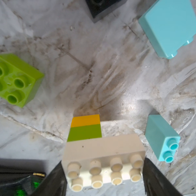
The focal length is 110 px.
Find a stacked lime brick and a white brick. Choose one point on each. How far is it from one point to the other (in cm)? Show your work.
Stacked lime brick: at (84, 132), depth ≈ 10.4 cm
White brick: at (103, 149), depth ≈ 8.6 cm
Offset in the image plane ≈ 2.0 cm
Depth offset = 10.4 - 8.6 = 1.8 cm
Total distance = √(offset in the image plane² + depth offset²) = √(2.0² + 1.8²) = 2.7 cm
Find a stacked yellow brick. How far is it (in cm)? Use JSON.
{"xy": [85, 120], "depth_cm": 12.0}
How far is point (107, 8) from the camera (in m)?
0.077
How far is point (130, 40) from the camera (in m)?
0.103
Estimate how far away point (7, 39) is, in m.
0.096
